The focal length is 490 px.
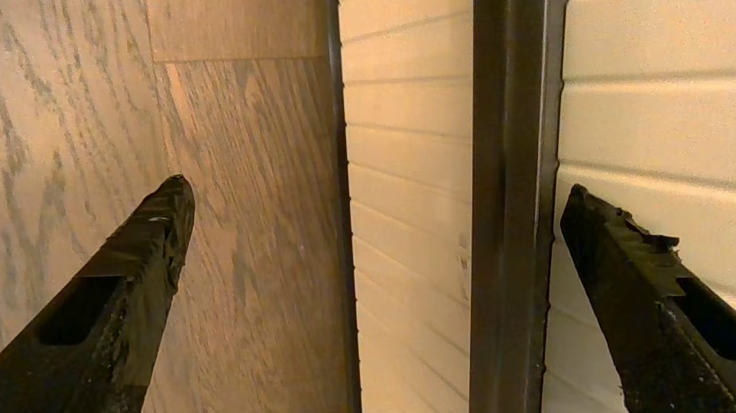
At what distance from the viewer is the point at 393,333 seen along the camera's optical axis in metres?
0.25

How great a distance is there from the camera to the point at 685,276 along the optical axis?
0.302 ft

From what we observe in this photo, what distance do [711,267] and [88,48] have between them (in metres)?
0.35

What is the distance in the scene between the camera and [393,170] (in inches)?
8.70

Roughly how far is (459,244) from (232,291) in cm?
25.6

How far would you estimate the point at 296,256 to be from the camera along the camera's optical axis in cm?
40.7

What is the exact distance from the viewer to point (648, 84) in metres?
0.11

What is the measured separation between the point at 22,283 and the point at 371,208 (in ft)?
0.84

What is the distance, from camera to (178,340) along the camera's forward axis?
1.231 ft

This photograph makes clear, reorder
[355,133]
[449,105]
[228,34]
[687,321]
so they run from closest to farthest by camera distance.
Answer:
[687,321]
[449,105]
[355,133]
[228,34]

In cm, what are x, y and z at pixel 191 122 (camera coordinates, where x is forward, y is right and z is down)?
(34.9, -12.8, -6.1)

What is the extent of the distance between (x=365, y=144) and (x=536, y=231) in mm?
126

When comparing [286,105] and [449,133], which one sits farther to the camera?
[286,105]

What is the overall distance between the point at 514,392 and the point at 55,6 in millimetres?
339

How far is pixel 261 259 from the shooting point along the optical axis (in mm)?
392

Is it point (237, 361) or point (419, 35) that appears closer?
point (419, 35)

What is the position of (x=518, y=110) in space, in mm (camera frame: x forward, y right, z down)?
(128, 38, -24)

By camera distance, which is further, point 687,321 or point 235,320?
point 235,320

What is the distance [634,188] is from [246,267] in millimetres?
322

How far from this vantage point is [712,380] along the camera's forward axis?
0.07 meters

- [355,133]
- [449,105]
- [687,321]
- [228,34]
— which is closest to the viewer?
[687,321]

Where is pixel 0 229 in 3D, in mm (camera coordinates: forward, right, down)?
(308, -245, 15)

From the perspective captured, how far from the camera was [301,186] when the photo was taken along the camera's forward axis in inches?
15.57
